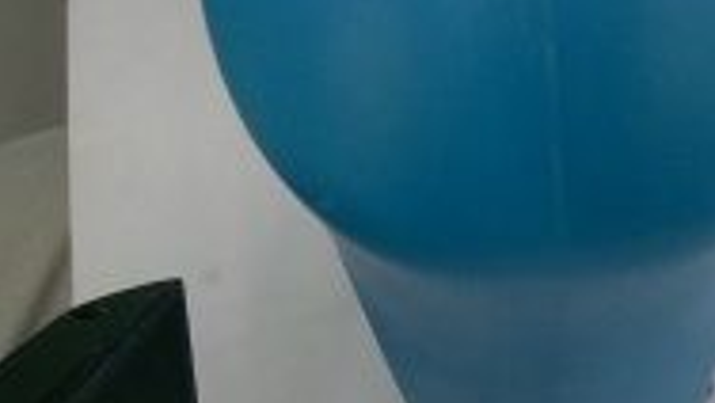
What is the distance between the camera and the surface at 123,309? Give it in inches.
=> 3.6 in
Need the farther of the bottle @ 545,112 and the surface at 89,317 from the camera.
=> the surface at 89,317
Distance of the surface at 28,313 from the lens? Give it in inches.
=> 16.8 in
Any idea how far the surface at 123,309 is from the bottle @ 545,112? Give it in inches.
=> 2.3 in
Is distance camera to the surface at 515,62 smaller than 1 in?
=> no
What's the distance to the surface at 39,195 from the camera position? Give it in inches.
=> 17.4 in
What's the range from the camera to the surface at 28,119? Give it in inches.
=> 47.1 in
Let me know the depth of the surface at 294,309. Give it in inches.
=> 9.0 in
